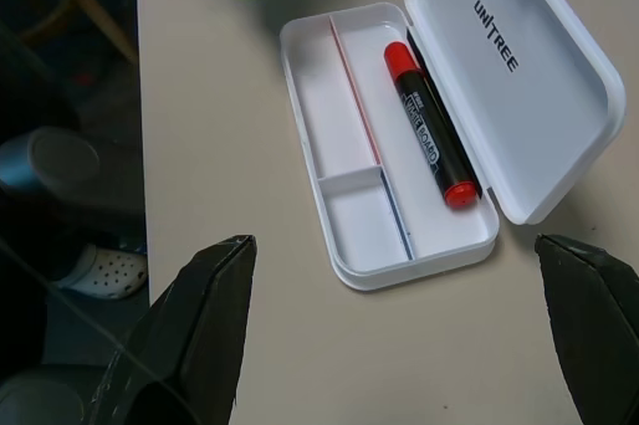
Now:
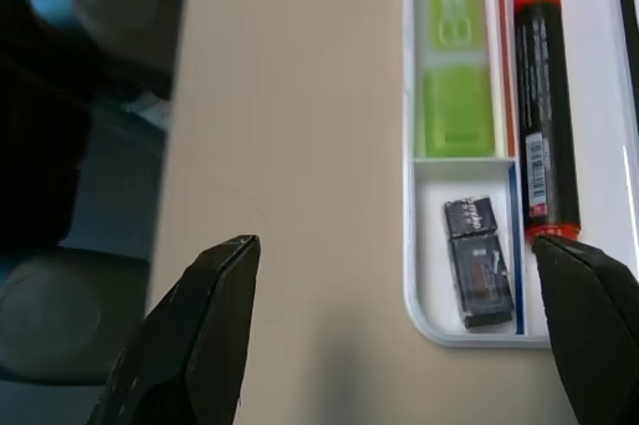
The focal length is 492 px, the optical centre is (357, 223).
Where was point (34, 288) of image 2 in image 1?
[23, 398]
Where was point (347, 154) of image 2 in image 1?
[274, 193]
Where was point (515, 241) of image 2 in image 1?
[395, 214]
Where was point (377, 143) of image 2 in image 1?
[292, 182]
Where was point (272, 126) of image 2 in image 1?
[219, 188]
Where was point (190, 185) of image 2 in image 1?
[167, 237]
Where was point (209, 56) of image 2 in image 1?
[164, 157]
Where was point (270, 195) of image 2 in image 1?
[226, 230]
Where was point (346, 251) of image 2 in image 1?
[287, 250]
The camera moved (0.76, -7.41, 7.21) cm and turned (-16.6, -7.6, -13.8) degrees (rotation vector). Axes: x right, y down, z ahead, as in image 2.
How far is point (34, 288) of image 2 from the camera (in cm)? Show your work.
Same point in image 1: (23, 398)
Lens distortion: small
Corrected for the turn = (23, 398) rotated by (16.6, 7.6, 13.8) degrees = (108, 176)
Parallax in y = 176 - 288 = -112 px
Pixels from centre = 176 - 223 = -47 px
Depth = (focal length * move down - pixels from centre * move ahead) / parallax = (492 * (-7.41) - (-47) * 7.21) / (-112) = (-3645.72 - (-338.87)) / (-112) = -3306.85 / (-112) = 29.5 cm
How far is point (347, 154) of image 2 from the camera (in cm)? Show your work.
Same point in image 1: (274, 193)
Lens distortion: small
Corrected for the turn = (274, 193) rotated by (16.6, 7.6, 13.8) degrees = (364, 33)
Parallax in y = 33 - 154 = -121 px
Pixels from centre = 33 - 223 = -190 px
Depth = (focal length * move down - pixels from centre * move ahead) / parallax = (492 * (-7.41) - (-190) * 7.21) / (-121) = (-3645.72 - (-1369.9)) / (-121) = -2275.82 / (-121) = 18.8 cm
